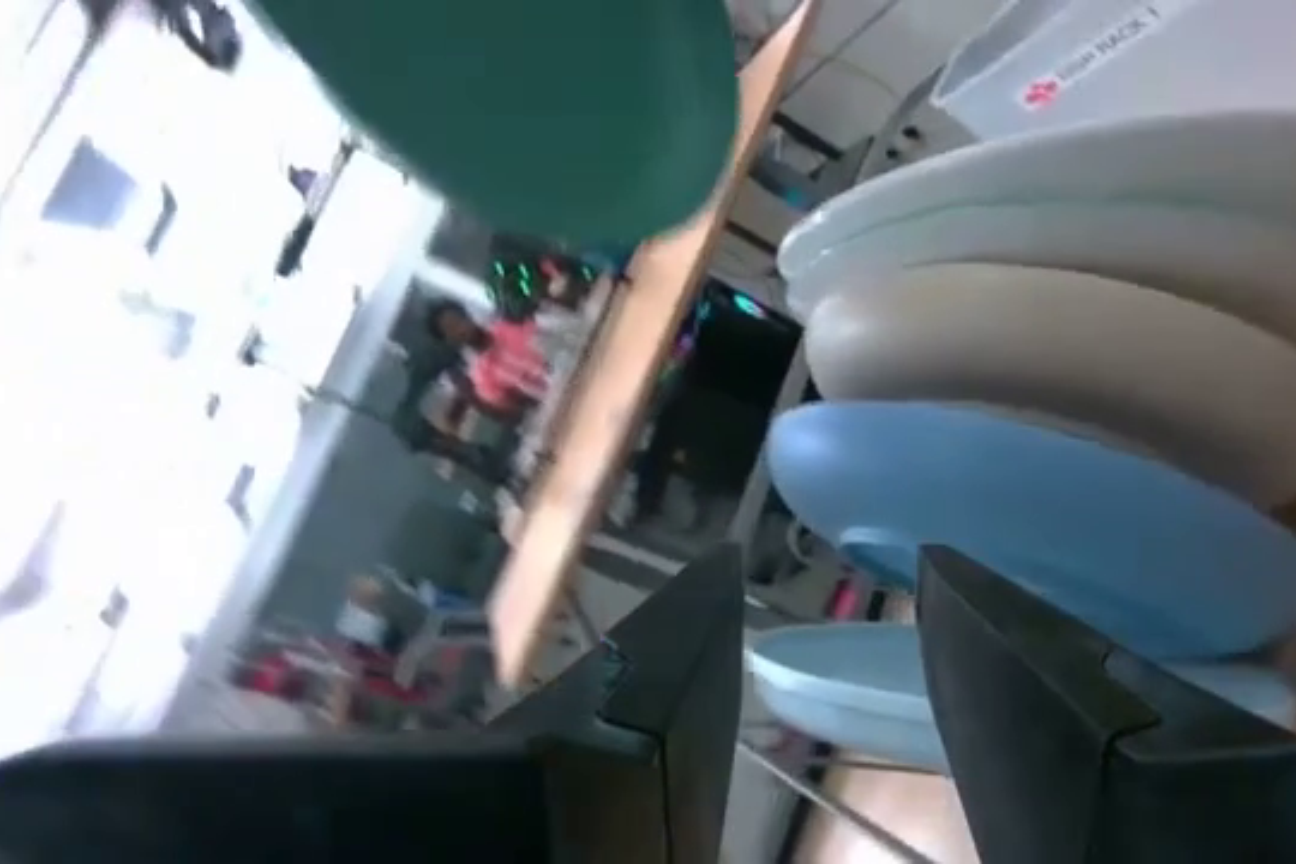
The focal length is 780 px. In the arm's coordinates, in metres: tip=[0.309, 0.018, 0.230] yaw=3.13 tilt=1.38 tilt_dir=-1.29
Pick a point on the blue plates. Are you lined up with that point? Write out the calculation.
Blue plates: at (1066, 514)
Spot straight below the gripper: right of the picture
Offset right in the picture ≈ -0.014 m
Offset up in the picture ≈ 0.078 m
Picture right, in the arm's axes = (cos(yaw), sin(yaw)) = (cos(3.13), sin(3.13)) = (-1.000, 0.012)
Picture up, in the arm's axes = (-sin(yaw), cos(yaw)) = (-0.012, -1.000)
Move = offset right × picture right + offset up × picture up = -0.014 × (-1.000, 0.012) + 0.078 × (-0.012, -1.000) = (0.013, -0.078) m
Target = tip + move = (0.309, 0.018) + (0.013, -0.078) = (0.322, -0.060) m
Length of the move = √(0.013² + (-0.078)²) = 0.079 m
Lined up (within 0.02 m)? 0.079 ≥ 0.02, so no
